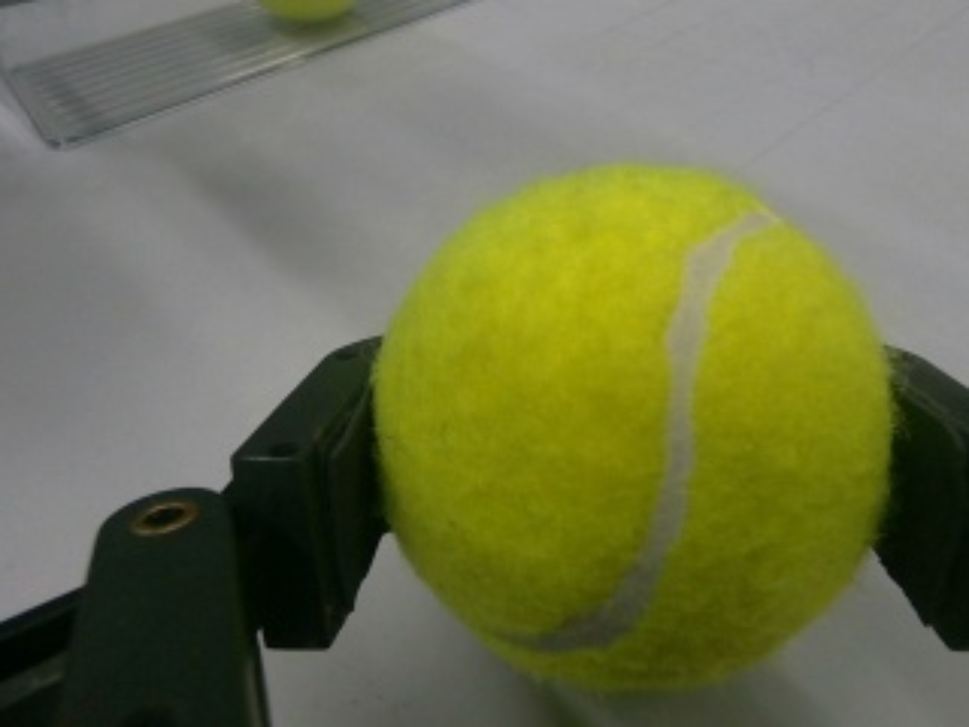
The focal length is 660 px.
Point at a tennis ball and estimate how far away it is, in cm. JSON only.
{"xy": [631, 374], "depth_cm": 5.2}
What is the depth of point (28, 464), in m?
0.15
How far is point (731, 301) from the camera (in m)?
0.06
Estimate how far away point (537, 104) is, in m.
0.27
